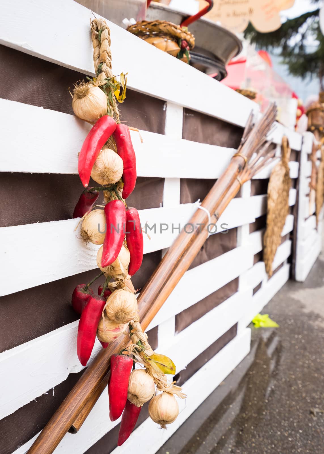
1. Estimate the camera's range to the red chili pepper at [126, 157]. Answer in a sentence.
The red chili pepper at [126, 157] sits about 828 millimeters away.
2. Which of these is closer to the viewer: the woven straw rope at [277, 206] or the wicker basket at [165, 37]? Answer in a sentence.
It looks like the wicker basket is nearer.
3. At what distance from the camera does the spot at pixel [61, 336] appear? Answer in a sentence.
That's 884 millimeters.
